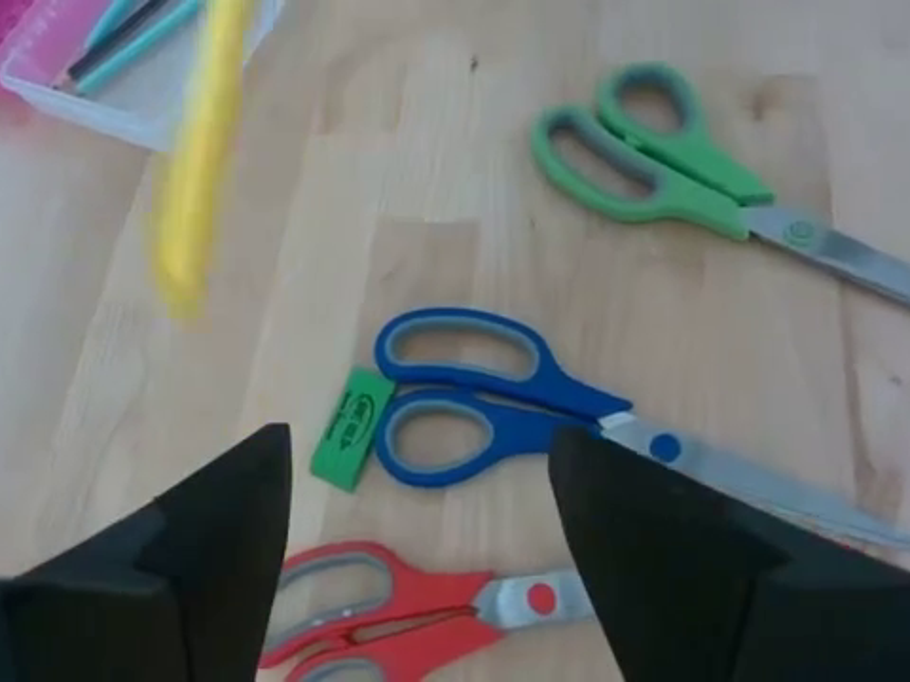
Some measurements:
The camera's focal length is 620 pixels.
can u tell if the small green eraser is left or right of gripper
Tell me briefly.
For the small green eraser, it's left.
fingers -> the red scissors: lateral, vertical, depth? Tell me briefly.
Move the gripper 25 mm right, 107 mm down and 77 mm forward.
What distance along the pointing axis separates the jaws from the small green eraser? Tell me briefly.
About 122 mm along the axis.
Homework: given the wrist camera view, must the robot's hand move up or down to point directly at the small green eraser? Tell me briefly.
Go down.
